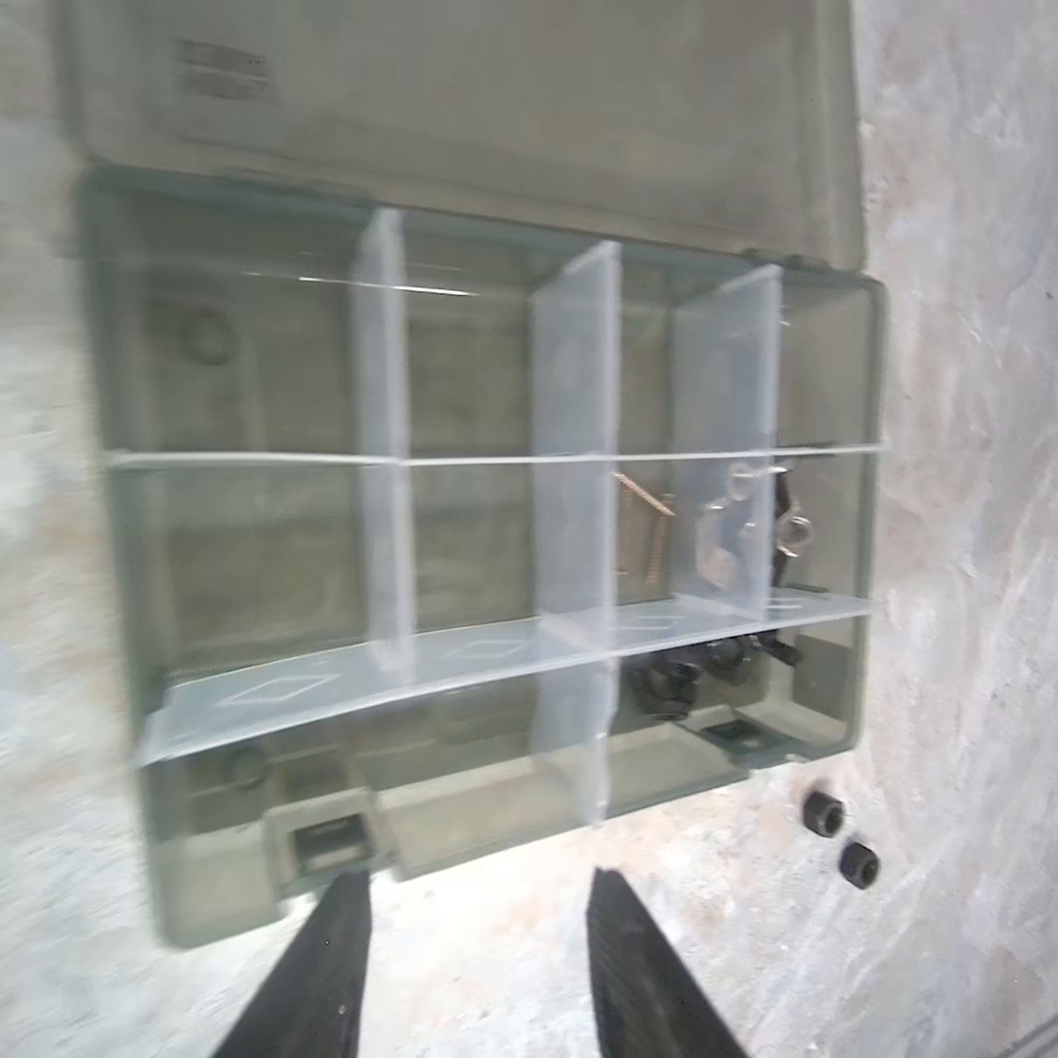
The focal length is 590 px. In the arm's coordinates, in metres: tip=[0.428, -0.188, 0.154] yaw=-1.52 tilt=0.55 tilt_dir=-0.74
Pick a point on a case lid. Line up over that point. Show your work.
Case lid: pixel (634, 119)
Where the gripper would land: (319, 673)
Offset right in the picture ~ 0.133 m
Offset up in the picture ~ 0.213 m
Picture right, in the arm's axes = (cos(yaw), sin(yaw)) = (cos(-1.52), sin(-1.52)) = (0.051, -0.999)
Picture up, in the arm's axes = (-sin(yaw), cos(yaw)) = (0.999, 0.051)
Move = offset right * picture right + offset up * picture up = 0.133 * (0.051, -0.999) + 0.213 * (0.999, 0.051) = (0.220, -0.122) m
Target = tip + move = (0.428, -0.188) + (0.220, -0.122) = (0.648, -0.310) m
Distance to move = sqrt(0.220**2 + (-0.122)**2) = 0.252 m
Lined up already (within 0.02 m)? 0.252 >= 0.02, so no
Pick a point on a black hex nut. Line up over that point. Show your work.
Black hex nut: pixel (822, 809)
Where the gripper would land: (319, 673)
Offset right in the picture ~ 0.277 m
Offset up in the picture ~ -0.101 m
Picture right, in the arm's axes = (cos(yaw), sin(yaw)) = (cos(-1.52), sin(-1.52)) = (0.051, -0.999)
Picture up, in the arm's axes = (-sin(yaw), cos(yaw)) = (0.999, 0.051)
Move = offset right * picture right + offset up * picture up = 0.277 * (0.051, -0.999) + (-0.101) * (0.999, 0.051) = (-0.087, -0.282) m
Target = tip + move = (0.428, -0.188) + (-0.087, -0.282) = (0.341, -0.470) m
Distance to move = sqrt((-0.087)**2 + (-0.282)**2) = 0.295 m
Lined up already (within 0.02 m)? 0.295 >= 0.02, so no
